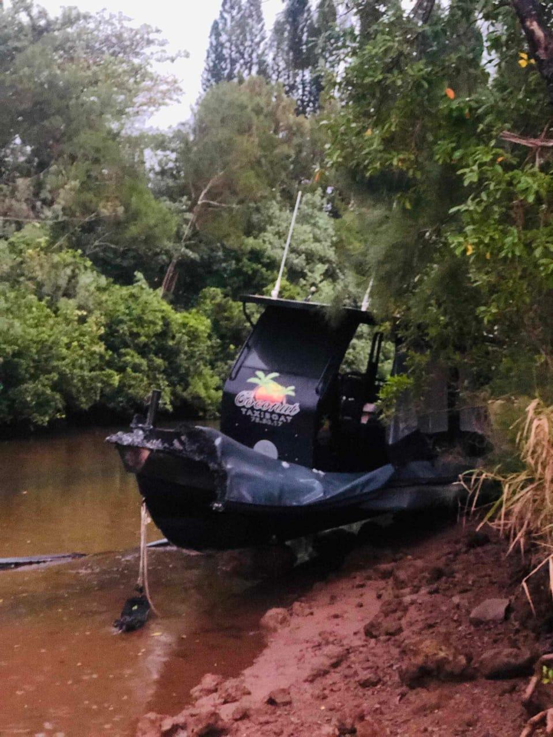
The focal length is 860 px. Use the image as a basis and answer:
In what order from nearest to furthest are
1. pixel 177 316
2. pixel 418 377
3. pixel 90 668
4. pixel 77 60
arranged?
pixel 90 668
pixel 418 377
pixel 177 316
pixel 77 60

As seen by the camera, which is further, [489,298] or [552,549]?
[489,298]

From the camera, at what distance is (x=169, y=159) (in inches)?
1057

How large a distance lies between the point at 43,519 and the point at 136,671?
208 inches

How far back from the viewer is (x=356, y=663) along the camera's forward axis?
192 inches

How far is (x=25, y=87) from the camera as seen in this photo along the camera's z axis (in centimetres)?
2241

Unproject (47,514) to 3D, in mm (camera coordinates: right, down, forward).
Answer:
(-2803, 1788, 10508)

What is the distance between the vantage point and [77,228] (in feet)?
75.4

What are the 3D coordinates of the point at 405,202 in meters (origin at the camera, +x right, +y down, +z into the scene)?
(0.88, -1.13, 5.83)

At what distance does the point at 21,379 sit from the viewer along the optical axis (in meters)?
17.5

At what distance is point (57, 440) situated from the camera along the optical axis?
18.0 metres

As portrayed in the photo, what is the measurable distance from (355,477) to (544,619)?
2.76m

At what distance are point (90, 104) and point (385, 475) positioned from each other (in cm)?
1948

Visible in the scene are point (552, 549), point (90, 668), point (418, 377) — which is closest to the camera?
point (552, 549)

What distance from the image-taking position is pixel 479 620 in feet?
16.1

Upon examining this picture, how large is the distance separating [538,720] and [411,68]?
3.91 m

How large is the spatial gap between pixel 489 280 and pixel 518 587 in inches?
70.4

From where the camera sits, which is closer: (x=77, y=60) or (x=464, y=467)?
(x=464, y=467)

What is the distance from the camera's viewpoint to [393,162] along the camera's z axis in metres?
5.57

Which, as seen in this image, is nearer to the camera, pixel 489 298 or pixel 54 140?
pixel 489 298

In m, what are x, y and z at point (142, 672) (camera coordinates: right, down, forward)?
(-0.83, 1.89, 5.34)

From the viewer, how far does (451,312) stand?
248 inches

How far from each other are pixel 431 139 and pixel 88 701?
416 centimetres
